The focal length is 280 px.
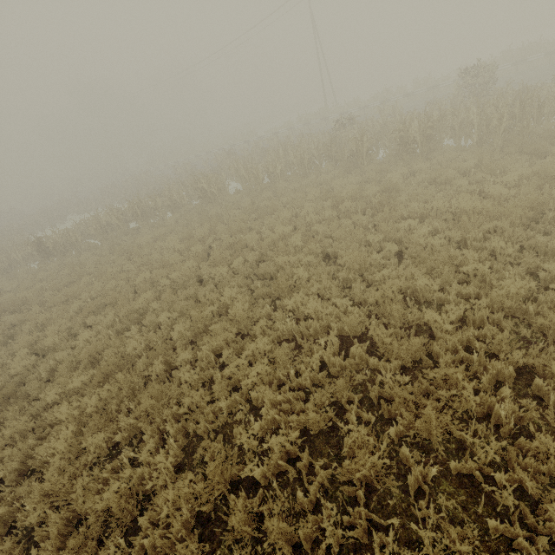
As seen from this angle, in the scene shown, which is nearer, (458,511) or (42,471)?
(458,511)

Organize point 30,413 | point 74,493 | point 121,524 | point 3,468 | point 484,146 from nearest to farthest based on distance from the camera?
point 121,524, point 74,493, point 3,468, point 30,413, point 484,146

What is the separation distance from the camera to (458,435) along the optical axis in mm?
3754

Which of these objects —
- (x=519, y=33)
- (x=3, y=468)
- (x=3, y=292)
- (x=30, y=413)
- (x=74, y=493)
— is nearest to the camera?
(x=74, y=493)

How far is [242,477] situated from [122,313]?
651cm

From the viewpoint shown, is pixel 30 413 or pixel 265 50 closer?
pixel 30 413

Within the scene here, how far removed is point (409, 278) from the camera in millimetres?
6359

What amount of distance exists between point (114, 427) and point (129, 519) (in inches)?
66.3

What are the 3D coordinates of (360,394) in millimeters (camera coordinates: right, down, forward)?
(1338, 1885, 4484)

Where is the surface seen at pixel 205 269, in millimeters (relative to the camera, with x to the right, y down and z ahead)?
(-2417, -278, 9375)

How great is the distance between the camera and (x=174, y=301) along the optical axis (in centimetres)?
843

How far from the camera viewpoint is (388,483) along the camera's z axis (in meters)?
3.58

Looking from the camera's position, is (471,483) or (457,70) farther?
(457,70)

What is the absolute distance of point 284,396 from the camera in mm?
4828

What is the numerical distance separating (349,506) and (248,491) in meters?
1.43

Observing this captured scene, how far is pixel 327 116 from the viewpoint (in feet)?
95.7

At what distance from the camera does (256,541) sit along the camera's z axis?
3527mm

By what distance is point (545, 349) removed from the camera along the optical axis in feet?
13.5

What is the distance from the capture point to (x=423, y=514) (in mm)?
3225

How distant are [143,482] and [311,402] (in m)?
2.85

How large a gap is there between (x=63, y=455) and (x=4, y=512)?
3.33 ft
